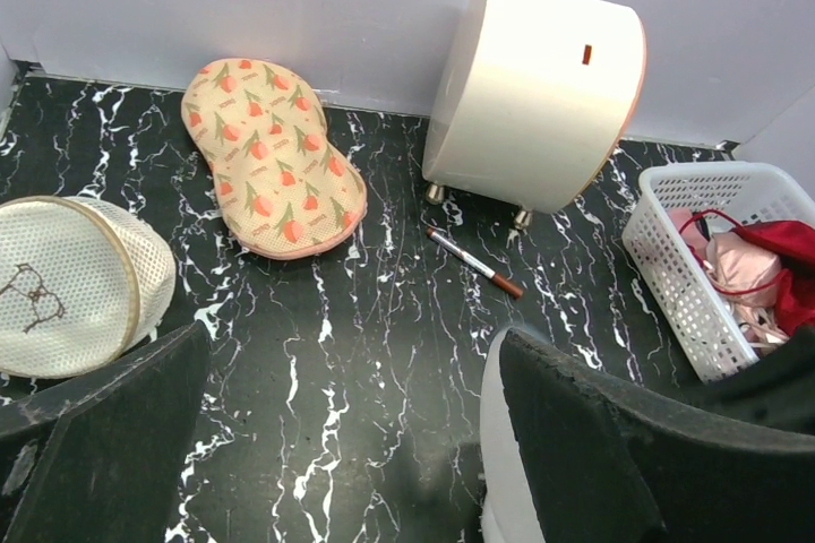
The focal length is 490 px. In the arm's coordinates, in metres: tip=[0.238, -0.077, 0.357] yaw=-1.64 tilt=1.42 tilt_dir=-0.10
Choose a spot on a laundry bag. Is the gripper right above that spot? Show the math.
Laundry bag: at (56, 279)
Spot straight below the gripper: (280, 490)
Gap right in the image ≈ -0.209 m
Gap up in the image ≈ 0.148 m
Image right, in the arm's axes = (cos(yaw), sin(yaw)) = (cos(-1.64), sin(-1.64)) = (-0.069, -0.998)
Image up, in the arm's axes = (-sin(yaw), cos(yaw)) = (0.998, -0.069)
Move = gap right × image right + gap up × image up = -0.209 × (-0.069, -0.998) + 0.148 × (0.998, -0.069) = (0.162, 0.198) m
Target = tip + move = (0.238, -0.077) + (0.162, 0.198) = (0.400, 0.121) m
Length of the move = √(0.162² + 0.198²) = 0.256 m
Lined up (within 0.02 m)? 0.256 ≥ 0.02, so no
